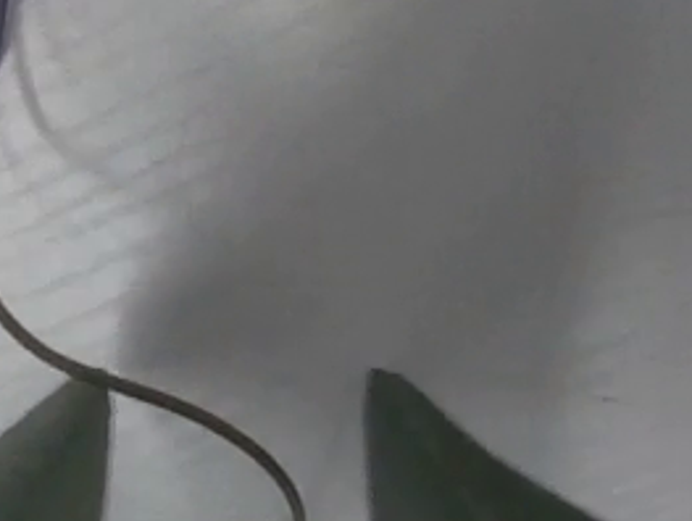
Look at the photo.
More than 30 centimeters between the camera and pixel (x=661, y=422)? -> Nope.
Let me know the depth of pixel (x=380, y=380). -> Around 15.2 centimeters.
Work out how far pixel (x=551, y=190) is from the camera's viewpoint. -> Around 14.6 centimeters.
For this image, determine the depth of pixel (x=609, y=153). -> Close to 14.4 centimeters.
